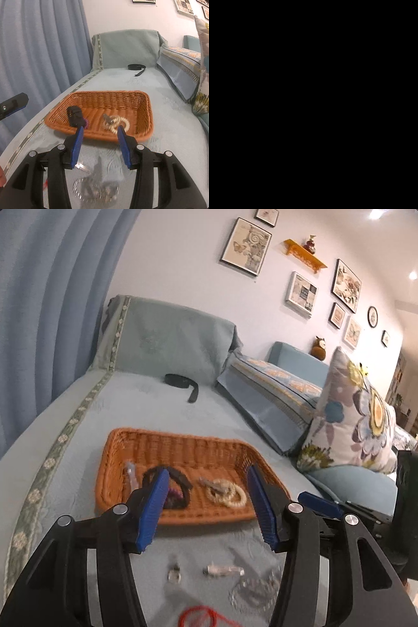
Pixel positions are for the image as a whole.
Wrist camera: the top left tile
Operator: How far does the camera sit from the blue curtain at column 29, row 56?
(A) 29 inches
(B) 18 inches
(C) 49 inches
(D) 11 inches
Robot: (B)
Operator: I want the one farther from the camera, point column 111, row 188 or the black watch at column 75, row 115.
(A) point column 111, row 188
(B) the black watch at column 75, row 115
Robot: (B)
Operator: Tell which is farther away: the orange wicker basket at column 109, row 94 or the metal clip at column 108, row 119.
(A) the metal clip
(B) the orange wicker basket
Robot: (B)
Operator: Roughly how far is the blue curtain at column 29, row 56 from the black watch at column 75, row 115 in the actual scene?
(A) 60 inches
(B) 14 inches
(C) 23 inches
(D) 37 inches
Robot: (C)
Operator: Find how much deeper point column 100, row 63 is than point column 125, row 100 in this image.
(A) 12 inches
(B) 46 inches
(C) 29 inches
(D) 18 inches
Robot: (C)
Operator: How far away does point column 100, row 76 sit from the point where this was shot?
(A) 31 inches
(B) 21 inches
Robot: (A)
